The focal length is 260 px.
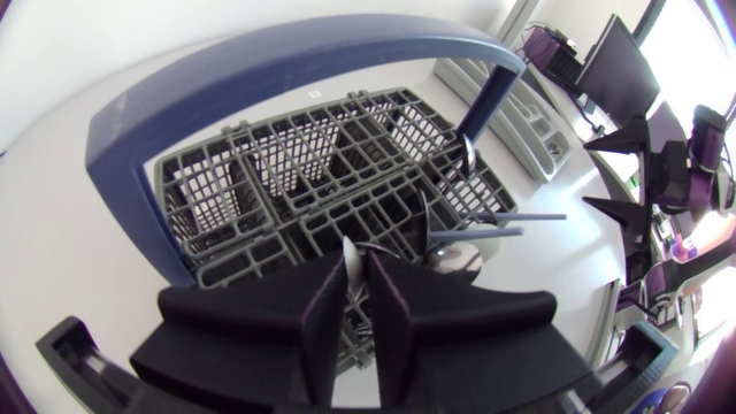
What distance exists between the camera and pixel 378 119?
0.643 feet

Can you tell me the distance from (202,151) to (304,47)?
12.1 centimetres

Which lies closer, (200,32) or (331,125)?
(331,125)

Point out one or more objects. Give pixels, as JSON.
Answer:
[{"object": "spoon", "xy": [460, 259]}]

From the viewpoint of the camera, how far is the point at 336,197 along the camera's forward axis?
141 mm

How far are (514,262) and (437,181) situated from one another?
0.226 meters

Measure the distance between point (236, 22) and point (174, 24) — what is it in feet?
0.457

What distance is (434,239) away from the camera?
5.52 inches

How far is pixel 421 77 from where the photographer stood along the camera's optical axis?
0.495 m

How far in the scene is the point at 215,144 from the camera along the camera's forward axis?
140mm

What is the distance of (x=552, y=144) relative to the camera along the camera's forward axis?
514 mm

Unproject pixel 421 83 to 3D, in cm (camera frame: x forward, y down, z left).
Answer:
(47.8, -20.7, -12.8)

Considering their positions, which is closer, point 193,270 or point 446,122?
point 193,270

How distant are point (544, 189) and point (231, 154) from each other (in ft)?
1.678

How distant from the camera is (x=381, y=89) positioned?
1.397 ft

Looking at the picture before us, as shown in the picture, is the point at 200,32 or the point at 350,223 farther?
the point at 200,32

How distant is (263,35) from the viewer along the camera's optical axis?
0.048 meters

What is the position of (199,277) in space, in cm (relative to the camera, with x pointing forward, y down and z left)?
(9.5, 4.0, 6.9)
